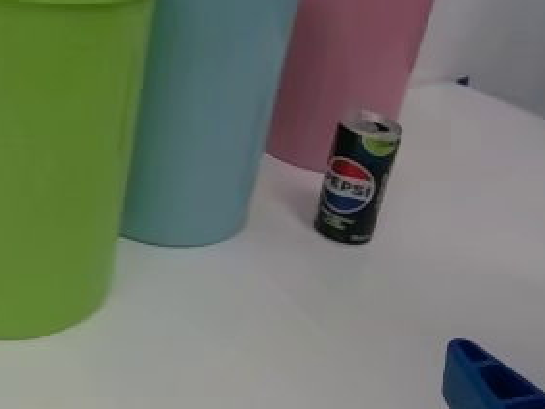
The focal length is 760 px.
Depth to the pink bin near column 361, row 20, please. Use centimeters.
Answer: 65.8cm.
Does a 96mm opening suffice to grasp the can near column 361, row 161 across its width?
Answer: Yes.
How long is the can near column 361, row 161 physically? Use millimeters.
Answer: 109mm.
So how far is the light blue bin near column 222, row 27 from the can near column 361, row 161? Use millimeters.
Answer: 163mm.
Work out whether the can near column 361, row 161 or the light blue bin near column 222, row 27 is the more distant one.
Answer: The can.
